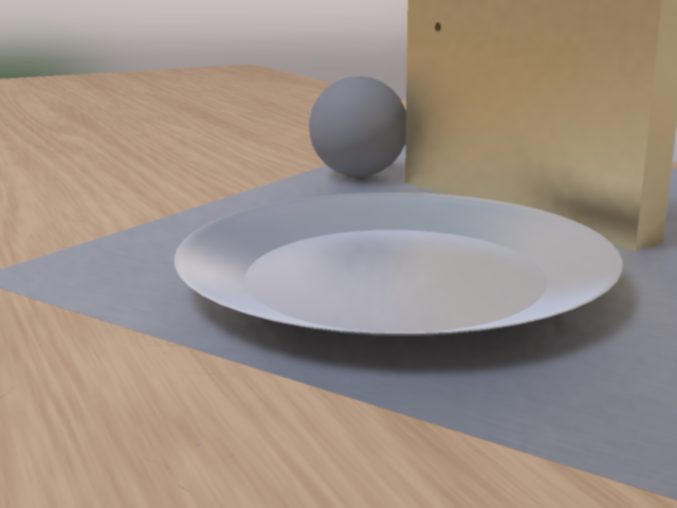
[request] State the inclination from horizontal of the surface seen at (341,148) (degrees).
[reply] 75°.
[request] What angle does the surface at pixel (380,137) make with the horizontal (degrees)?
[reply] 88°.
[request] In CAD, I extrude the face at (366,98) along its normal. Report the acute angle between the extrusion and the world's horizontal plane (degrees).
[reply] 42°.
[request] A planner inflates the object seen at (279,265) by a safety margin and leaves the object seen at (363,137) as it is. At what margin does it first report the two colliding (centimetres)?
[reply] 7.6 cm.
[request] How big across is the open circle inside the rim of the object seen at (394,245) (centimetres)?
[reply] 19.2 cm.
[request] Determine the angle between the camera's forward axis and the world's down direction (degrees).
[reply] 72°.
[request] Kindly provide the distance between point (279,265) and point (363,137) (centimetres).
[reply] 16.8 cm.
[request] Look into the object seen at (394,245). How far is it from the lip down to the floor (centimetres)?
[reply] 1.3 cm.
